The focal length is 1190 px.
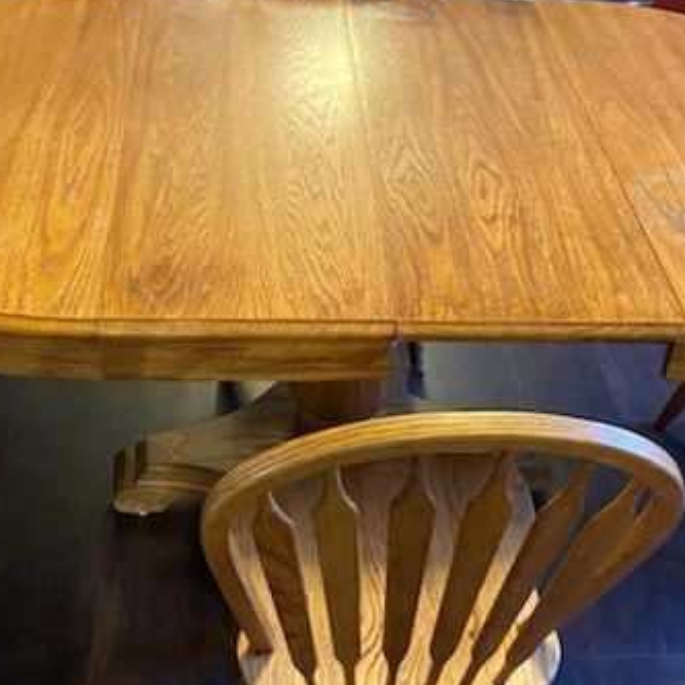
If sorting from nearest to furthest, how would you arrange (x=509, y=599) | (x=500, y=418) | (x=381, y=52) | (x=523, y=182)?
(x=500, y=418), (x=509, y=599), (x=523, y=182), (x=381, y=52)

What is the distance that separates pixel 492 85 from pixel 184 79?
0.41 metres

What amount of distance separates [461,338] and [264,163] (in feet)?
1.22

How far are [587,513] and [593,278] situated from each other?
799 millimetres

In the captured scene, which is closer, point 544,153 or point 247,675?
point 247,675

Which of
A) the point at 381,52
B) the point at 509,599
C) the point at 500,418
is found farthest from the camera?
the point at 381,52

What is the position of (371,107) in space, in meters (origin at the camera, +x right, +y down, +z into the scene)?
(0.04, -0.30, 1.54)

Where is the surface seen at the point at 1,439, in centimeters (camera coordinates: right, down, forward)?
(-59, 17, 205)

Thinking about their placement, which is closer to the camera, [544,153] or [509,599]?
[509,599]

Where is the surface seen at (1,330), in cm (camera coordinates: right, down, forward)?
(-33, -1, 115)

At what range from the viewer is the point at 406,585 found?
1.07 meters

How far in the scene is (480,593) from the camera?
121 centimetres

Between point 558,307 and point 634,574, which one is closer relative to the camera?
point 558,307

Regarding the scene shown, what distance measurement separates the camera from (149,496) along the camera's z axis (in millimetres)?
1892

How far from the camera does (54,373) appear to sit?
46.8 inches

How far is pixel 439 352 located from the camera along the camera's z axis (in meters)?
2.30

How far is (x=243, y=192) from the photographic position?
135cm

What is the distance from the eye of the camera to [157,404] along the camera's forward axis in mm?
2143

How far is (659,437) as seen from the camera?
7.05 feet

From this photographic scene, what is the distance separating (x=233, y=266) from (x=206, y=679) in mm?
713

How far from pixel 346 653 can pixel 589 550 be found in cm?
25

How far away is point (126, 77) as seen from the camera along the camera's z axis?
157cm

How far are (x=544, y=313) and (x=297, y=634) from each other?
1.30 feet
